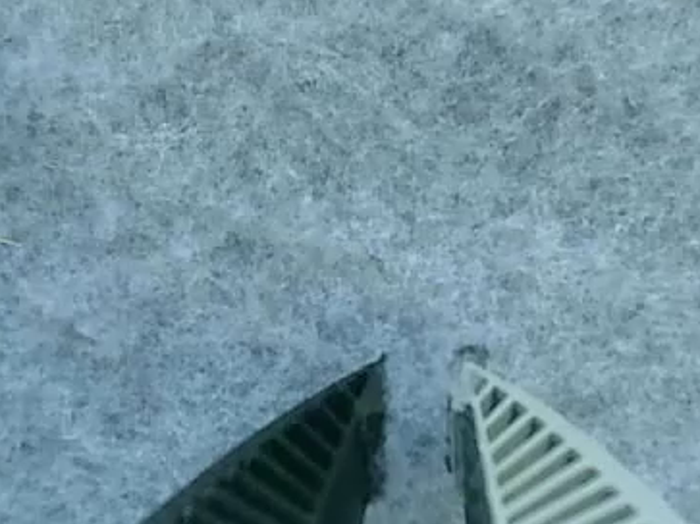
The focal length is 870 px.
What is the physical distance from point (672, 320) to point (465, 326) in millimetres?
31

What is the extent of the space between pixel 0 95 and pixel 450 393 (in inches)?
3.48

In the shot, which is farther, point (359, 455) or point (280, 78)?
point (280, 78)

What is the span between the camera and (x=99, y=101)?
14.5 cm

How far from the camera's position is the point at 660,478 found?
127 millimetres

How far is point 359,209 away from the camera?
0.136 m

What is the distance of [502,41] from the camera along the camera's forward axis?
0.438 feet

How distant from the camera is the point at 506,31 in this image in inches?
5.26

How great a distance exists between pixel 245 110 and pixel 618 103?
5.8cm

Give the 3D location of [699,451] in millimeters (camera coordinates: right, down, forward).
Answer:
(51, 28, 126)

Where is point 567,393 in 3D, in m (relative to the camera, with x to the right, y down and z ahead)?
(0.033, 0.020, 0.129)

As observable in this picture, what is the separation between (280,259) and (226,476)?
0.143 ft

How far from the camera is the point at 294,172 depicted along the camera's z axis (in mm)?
139

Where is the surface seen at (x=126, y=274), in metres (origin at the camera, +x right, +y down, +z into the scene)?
(-0.036, 0.002, 0.143)

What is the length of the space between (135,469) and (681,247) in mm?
92

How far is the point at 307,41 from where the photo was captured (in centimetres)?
13.9

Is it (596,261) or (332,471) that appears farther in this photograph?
(596,261)

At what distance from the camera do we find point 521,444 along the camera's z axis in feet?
0.365

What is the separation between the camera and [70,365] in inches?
5.67

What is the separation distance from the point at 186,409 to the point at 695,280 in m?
0.081

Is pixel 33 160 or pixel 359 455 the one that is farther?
pixel 33 160
